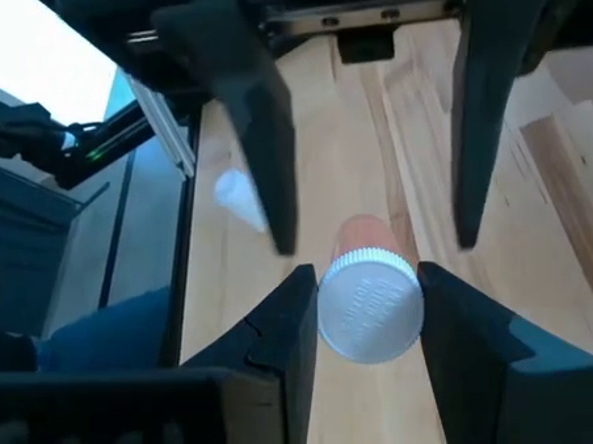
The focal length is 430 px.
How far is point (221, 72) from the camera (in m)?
0.114
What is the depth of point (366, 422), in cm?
25.6
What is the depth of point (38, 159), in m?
0.588
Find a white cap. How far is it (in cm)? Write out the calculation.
Position in the image: (370, 304)
Endpoints: (370, 248), (370, 363)
Apparent size = 363 - 248 = 115 px
Real size: about 2.7 cm
Distance = focal length * real size / apparent size = 430 * 2.7 / 115 = 10.1 cm
